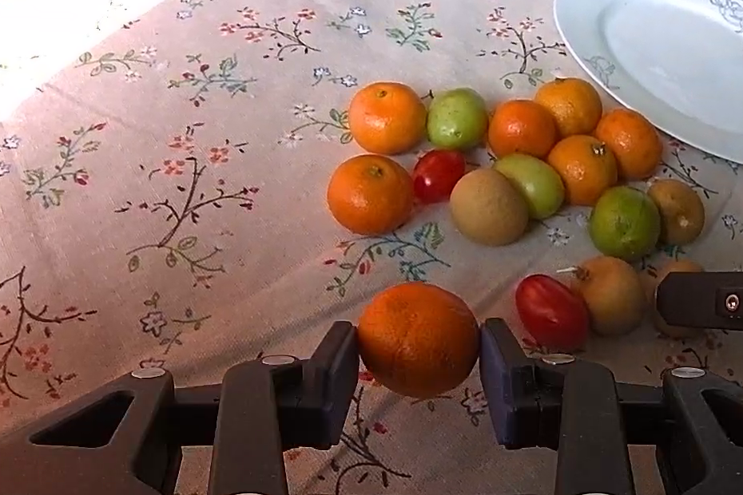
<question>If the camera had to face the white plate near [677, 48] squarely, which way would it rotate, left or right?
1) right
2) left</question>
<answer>1</answer>
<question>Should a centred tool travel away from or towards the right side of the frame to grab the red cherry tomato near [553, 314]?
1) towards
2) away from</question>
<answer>1</answer>
